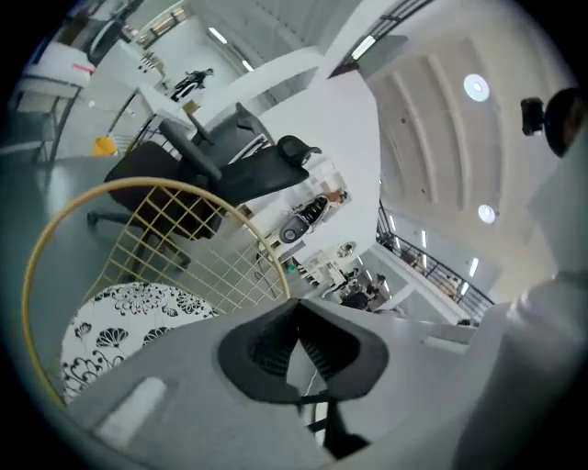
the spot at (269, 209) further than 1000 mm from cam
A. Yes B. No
A
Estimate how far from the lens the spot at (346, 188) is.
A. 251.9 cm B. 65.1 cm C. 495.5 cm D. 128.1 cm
A
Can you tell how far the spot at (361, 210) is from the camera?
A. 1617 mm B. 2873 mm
B
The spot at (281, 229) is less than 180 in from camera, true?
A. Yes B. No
A
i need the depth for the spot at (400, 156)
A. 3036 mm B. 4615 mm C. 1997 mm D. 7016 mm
B
